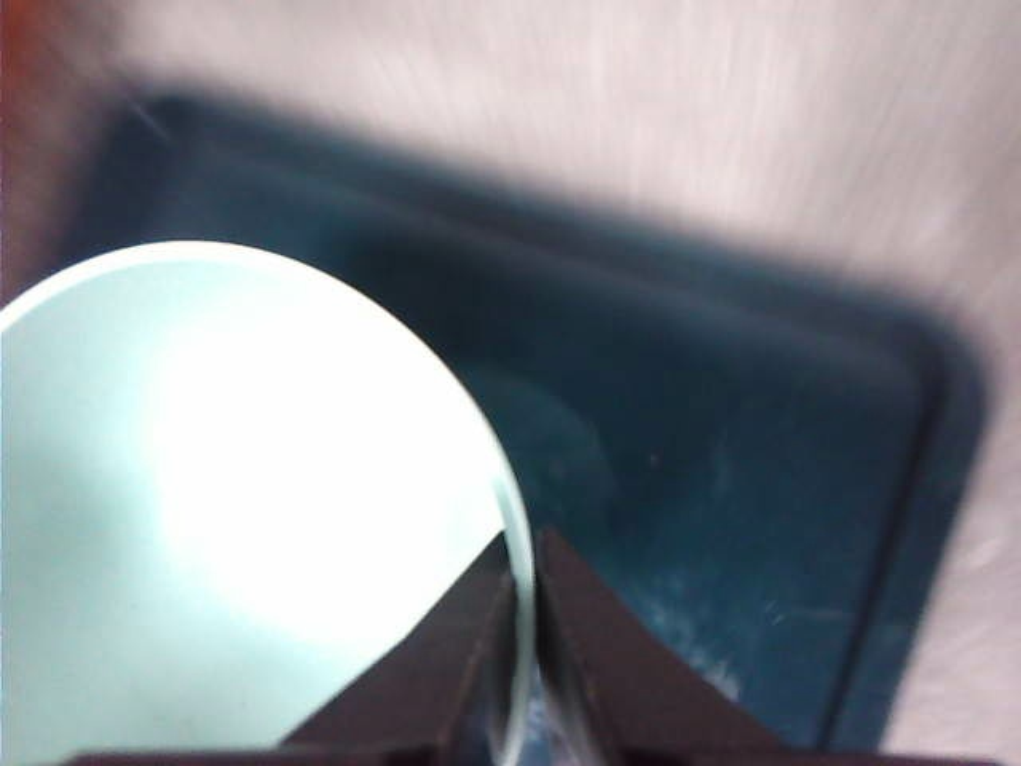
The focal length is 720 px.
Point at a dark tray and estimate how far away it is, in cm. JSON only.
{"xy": [745, 434], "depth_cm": 18.8}
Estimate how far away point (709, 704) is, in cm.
7.2
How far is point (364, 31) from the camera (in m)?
0.219
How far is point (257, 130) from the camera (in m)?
0.221
